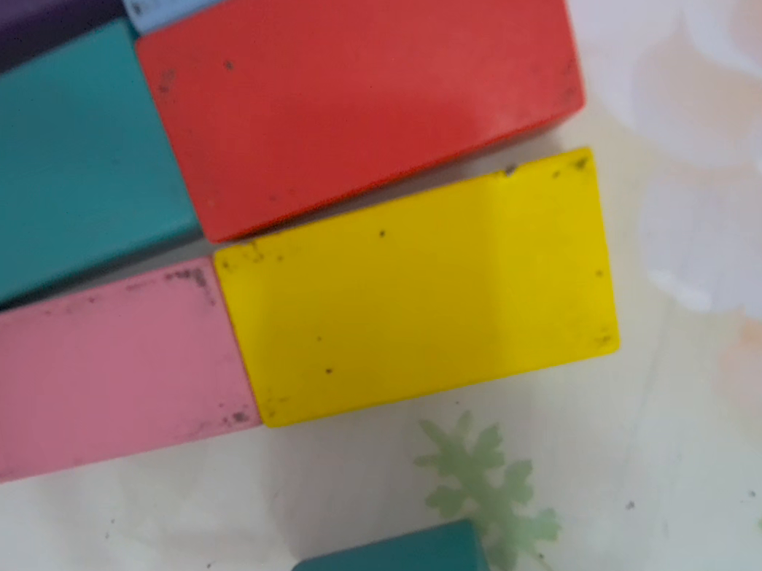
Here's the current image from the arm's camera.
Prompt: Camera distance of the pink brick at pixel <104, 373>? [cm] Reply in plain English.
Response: The range from the camera to the pink brick at pixel <104, 373> is 8.5 cm.

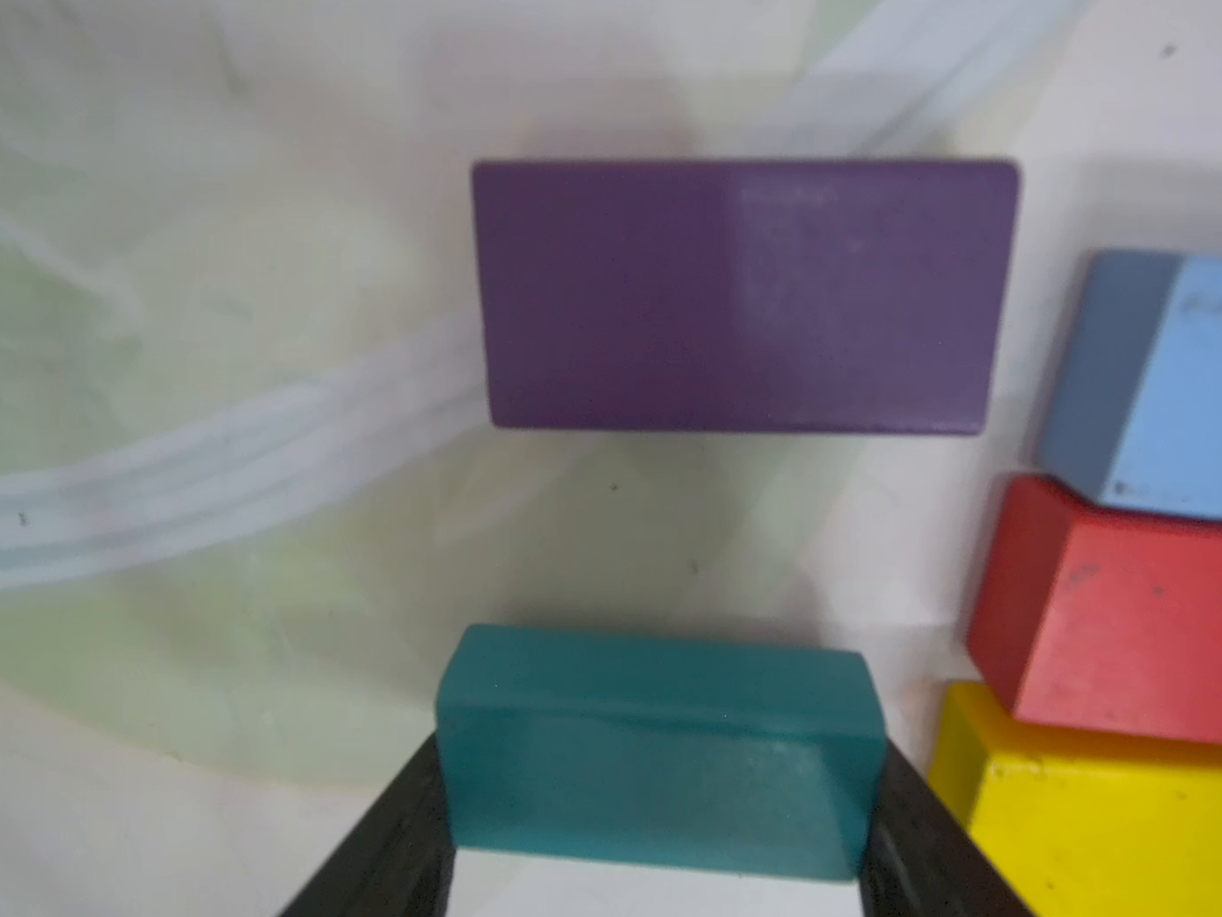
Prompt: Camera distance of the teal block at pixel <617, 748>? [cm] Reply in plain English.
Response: The range from the camera to the teal block at pixel <617, 748> is 8.0 cm.

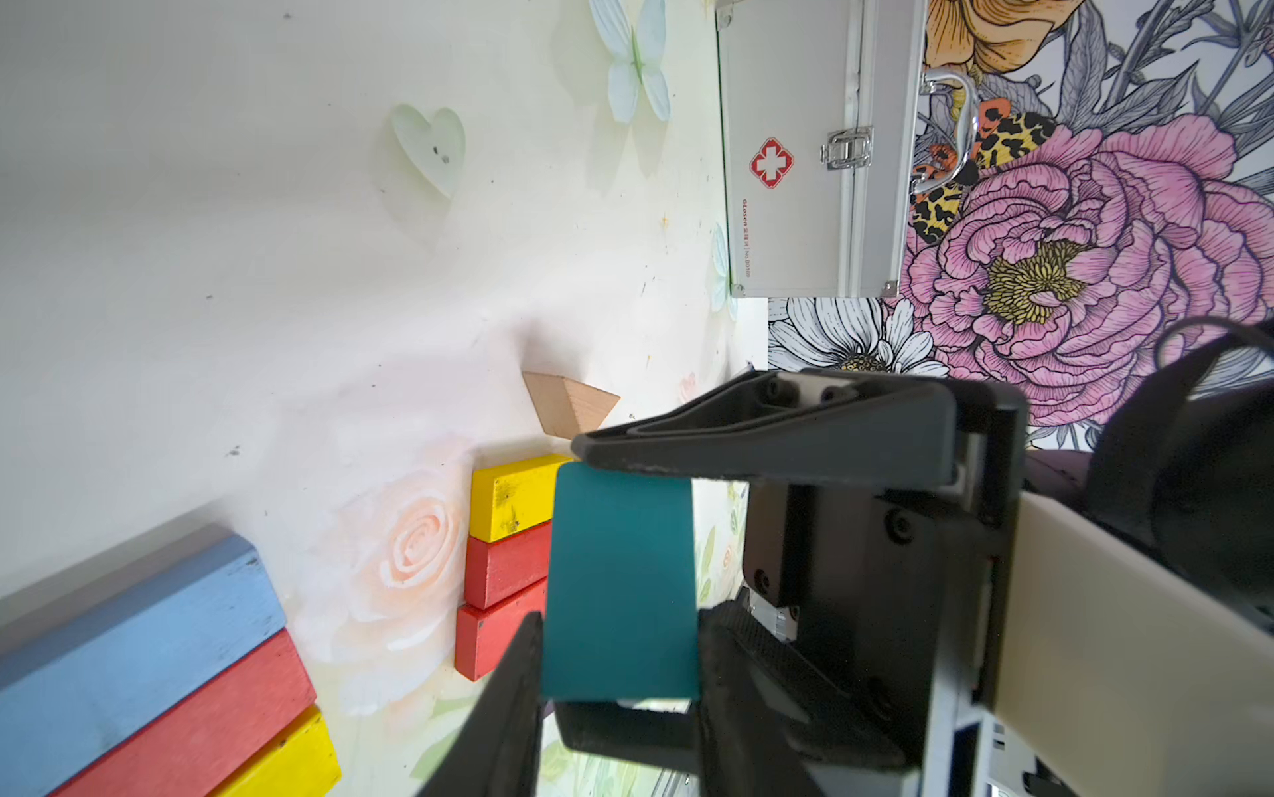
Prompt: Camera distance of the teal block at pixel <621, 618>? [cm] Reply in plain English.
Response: The range from the camera to the teal block at pixel <621, 618> is 9.3 cm.

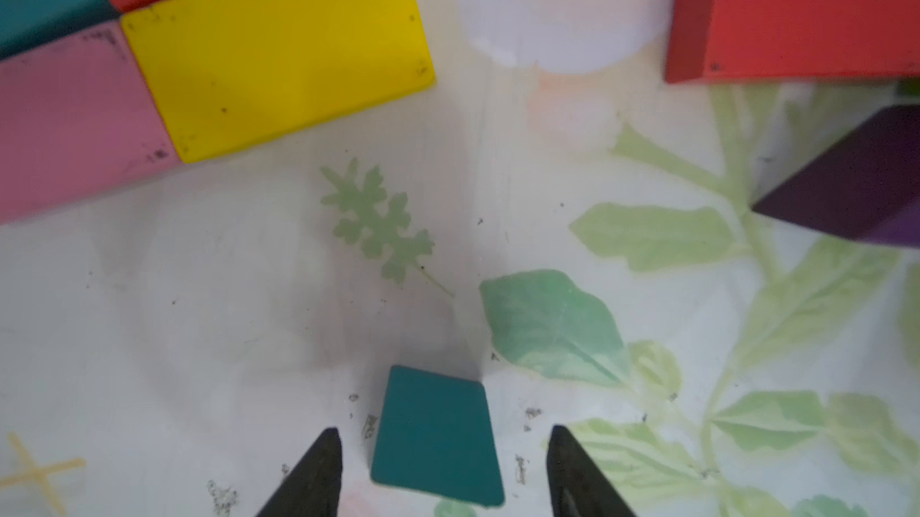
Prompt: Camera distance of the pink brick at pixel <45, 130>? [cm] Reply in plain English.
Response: The range from the camera to the pink brick at pixel <45, 130> is 8.2 cm.

